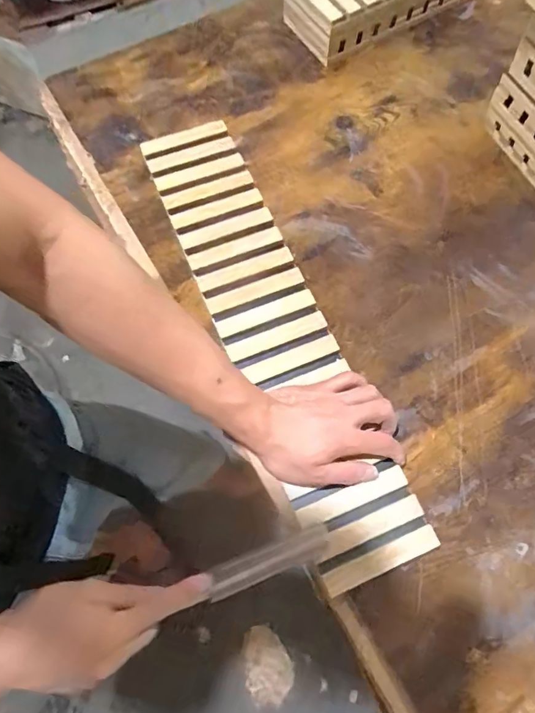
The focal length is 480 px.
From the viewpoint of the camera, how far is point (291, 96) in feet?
2.293

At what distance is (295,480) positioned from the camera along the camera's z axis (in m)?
0.438

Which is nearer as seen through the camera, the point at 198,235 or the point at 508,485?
the point at 508,485

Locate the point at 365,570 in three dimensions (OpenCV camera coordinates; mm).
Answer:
(89, 195, 419)

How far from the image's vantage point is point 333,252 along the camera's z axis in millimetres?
588

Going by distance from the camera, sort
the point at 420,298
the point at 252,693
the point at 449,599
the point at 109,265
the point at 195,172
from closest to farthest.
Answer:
the point at 109,265 < the point at 449,599 < the point at 420,298 < the point at 195,172 < the point at 252,693

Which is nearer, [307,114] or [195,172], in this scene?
[195,172]

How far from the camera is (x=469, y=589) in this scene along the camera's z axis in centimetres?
42.4

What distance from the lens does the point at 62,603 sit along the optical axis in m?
0.373

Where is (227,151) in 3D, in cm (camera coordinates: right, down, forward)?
(-4.9, -26.0, 62.7)

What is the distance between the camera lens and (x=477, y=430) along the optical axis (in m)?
0.483

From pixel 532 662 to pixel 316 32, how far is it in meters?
0.798

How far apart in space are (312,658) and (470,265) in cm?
103.3

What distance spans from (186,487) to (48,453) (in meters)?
0.353

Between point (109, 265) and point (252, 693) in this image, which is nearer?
point (109, 265)

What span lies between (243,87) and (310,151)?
0.150m

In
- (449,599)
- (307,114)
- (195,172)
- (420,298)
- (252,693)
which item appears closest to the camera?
(449,599)

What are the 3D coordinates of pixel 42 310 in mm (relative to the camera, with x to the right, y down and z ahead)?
(-152, -31, 335)

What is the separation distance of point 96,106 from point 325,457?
593mm

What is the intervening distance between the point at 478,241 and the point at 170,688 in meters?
1.261

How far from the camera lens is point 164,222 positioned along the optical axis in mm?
608

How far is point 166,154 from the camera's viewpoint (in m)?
0.623

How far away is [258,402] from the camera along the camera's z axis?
1.412 ft
